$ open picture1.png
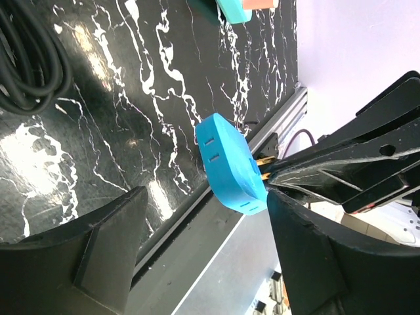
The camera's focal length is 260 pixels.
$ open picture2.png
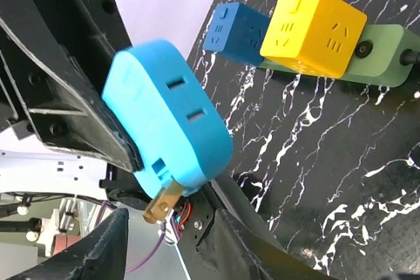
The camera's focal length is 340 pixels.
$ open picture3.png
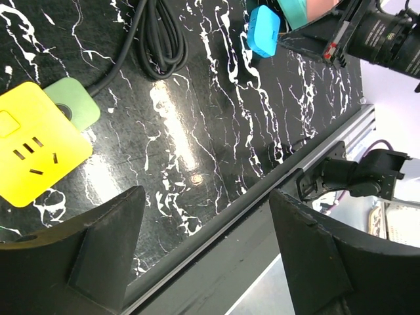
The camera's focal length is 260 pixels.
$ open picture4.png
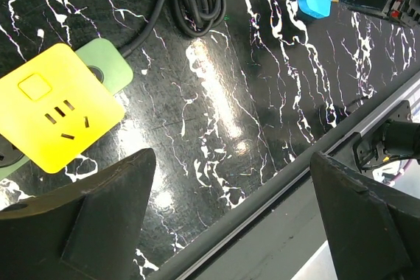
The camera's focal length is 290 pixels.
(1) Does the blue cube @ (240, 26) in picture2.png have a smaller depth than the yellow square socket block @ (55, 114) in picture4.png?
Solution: no
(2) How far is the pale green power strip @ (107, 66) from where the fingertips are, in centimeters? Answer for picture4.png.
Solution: 15.5
